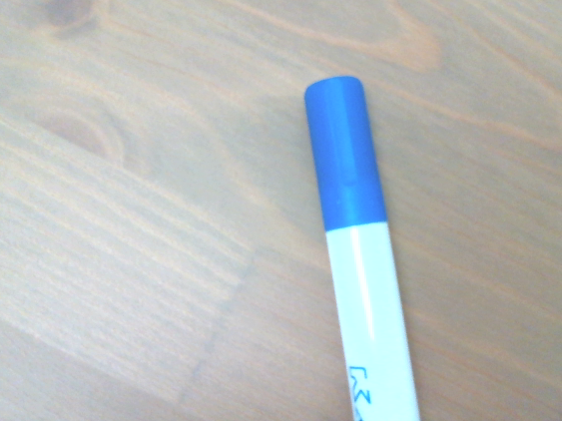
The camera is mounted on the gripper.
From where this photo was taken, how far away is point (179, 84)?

153 mm

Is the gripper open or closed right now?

Can't tell, no gripper in view

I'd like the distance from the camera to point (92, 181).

150 mm

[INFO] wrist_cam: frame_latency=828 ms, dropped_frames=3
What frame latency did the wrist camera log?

The logged frame latency was 828 ms.

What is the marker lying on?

A wooden surface

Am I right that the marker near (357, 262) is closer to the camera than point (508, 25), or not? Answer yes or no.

yes

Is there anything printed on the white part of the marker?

Yes, there are some blue letter-like marks near the bottom edge of the photo.

